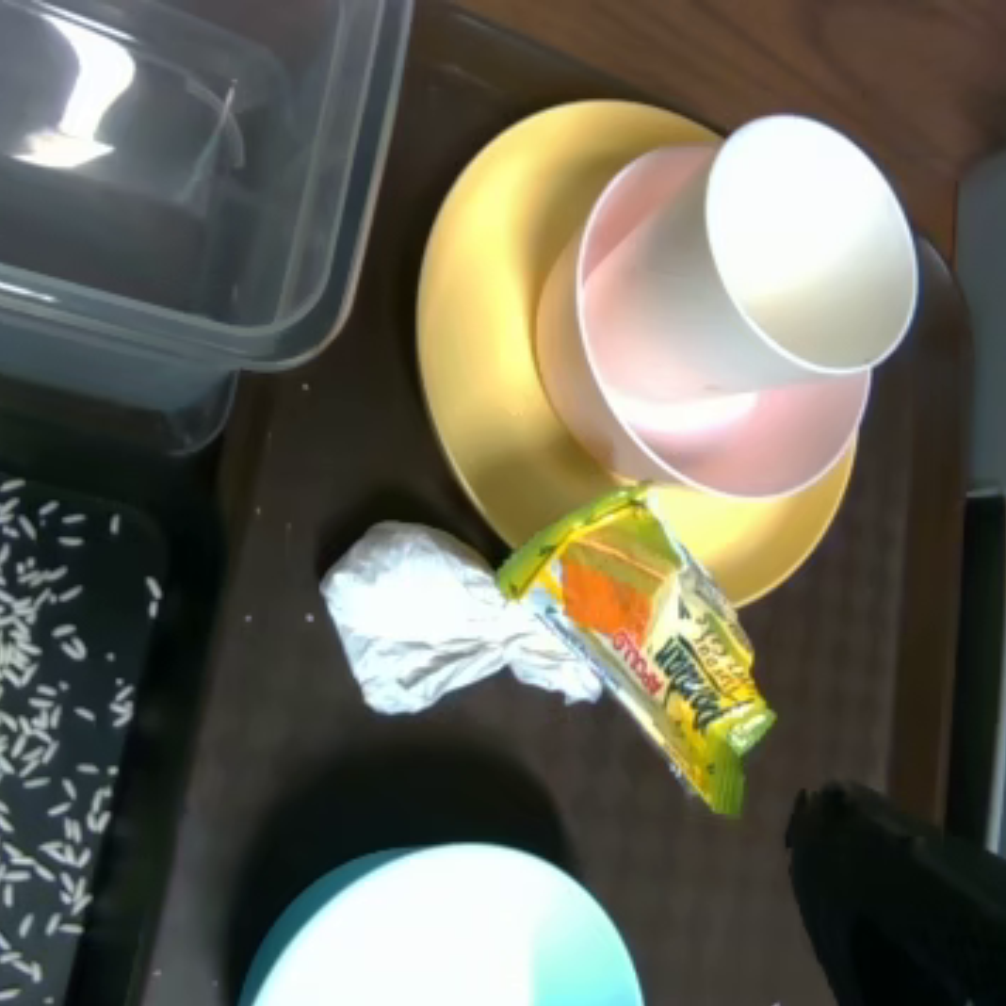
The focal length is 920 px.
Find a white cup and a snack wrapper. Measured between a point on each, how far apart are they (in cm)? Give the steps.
White cup: at (750, 298), depth ≈ 26.2 cm
Snack wrapper: at (606, 575), depth ≈ 27.6 cm
Gap in the image plane ≈ 8.9 cm
Depth gap = 27.6 - 26.2 = 1.4 cm
Total distance = sqrt(gap in the image plane^2 + depth gap^2) = sqrt(8.9^2 + 1.4^2) = 9.0 cm
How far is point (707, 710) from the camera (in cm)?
30.6
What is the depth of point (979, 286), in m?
0.402
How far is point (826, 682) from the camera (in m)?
0.352
